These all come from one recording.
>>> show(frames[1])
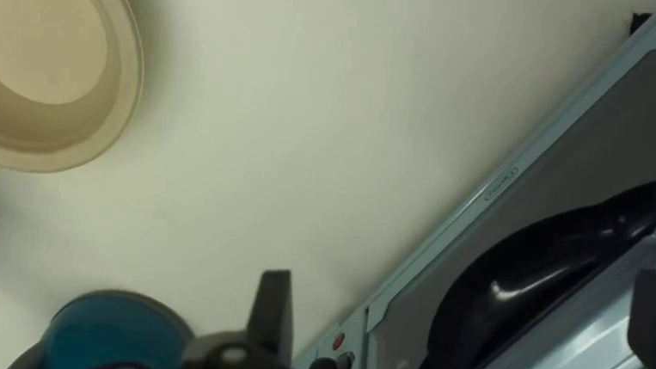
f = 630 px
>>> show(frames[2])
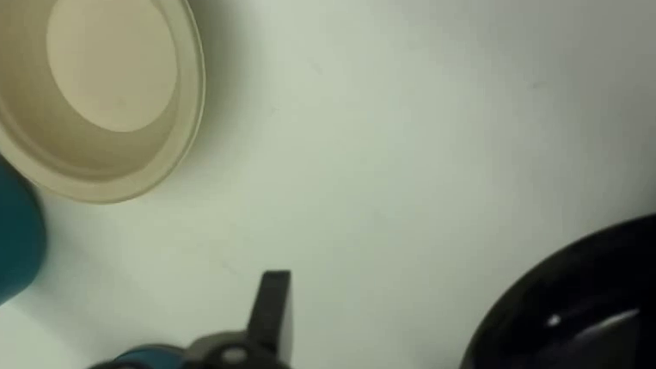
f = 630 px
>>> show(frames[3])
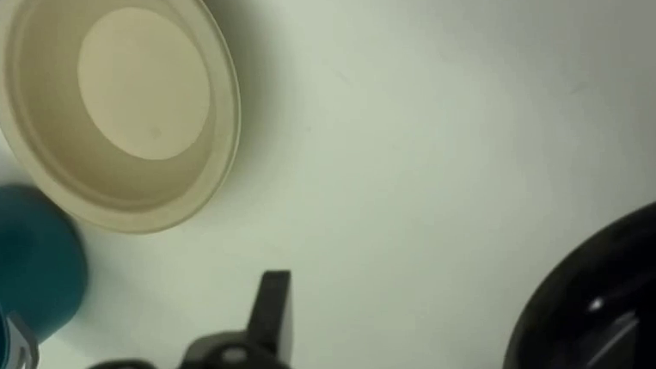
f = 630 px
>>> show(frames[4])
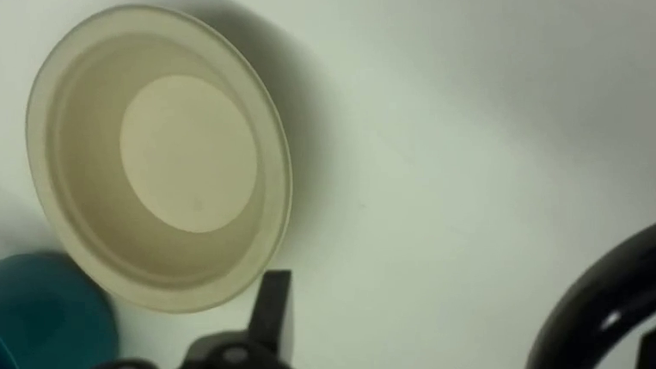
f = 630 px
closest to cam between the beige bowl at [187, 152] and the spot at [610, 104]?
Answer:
spot at [610, 104]
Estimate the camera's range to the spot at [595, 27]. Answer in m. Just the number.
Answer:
0.269
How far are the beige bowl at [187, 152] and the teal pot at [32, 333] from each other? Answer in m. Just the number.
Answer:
0.131
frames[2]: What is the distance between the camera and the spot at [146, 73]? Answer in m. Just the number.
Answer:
0.374
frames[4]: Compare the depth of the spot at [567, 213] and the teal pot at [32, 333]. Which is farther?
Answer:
teal pot at [32, 333]
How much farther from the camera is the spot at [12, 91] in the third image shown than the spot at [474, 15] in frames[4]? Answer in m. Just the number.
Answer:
0.083
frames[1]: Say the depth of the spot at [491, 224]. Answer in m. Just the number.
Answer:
0.351
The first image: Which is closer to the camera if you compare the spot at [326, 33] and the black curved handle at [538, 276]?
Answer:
black curved handle at [538, 276]
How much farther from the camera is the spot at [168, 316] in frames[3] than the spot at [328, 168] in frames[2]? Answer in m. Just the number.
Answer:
0.070
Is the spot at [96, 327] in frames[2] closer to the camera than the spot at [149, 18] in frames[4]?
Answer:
no
